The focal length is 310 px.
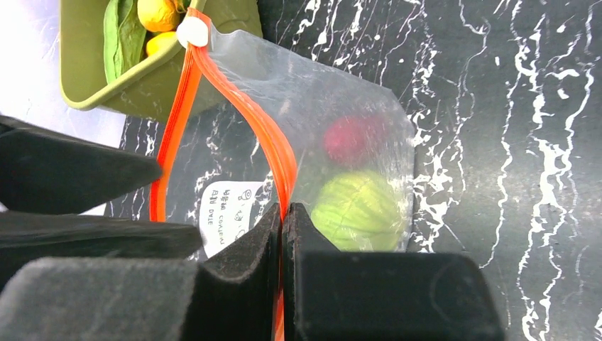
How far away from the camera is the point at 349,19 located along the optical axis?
16.52 inches

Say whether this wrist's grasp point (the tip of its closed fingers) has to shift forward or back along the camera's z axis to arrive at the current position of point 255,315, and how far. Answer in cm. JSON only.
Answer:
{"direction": "back", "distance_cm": 8.1}

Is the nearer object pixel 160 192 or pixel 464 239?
pixel 160 192

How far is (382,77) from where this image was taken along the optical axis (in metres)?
0.387

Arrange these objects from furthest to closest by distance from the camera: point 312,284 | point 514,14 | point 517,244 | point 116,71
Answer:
point 116,71 → point 514,14 → point 517,244 → point 312,284

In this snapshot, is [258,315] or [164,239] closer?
[258,315]

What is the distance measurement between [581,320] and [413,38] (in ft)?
1.089

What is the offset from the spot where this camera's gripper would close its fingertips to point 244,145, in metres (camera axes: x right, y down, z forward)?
(-0.079, -0.060, 0.325)

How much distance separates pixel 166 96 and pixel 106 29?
15.7 centimetres

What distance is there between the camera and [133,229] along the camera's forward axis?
118 mm

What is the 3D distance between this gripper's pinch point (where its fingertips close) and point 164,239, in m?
0.054

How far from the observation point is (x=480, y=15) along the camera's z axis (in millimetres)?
343

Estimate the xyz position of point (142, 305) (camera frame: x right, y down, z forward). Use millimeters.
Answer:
(-16, 13, 30)

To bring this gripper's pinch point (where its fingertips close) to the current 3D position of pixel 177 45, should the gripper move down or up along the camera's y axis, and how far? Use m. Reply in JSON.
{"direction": "up", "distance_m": 0.153}

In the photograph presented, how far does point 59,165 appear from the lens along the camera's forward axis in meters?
0.164

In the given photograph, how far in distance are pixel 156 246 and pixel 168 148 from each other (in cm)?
8.5

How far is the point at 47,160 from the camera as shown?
0.161 m

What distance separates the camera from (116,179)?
18.4cm

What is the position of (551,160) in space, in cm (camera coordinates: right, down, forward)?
(24.3, -1.3, 29.6)

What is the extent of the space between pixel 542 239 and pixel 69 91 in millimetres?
597

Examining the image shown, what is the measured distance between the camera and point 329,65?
0.425 m

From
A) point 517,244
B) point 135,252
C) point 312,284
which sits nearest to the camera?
point 312,284

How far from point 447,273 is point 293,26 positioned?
489 mm

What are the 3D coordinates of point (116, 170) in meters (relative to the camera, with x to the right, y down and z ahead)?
(-0.110, -0.002, 0.182)

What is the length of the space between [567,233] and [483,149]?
0.106 meters

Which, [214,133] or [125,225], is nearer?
[125,225]

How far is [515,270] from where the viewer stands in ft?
0.976
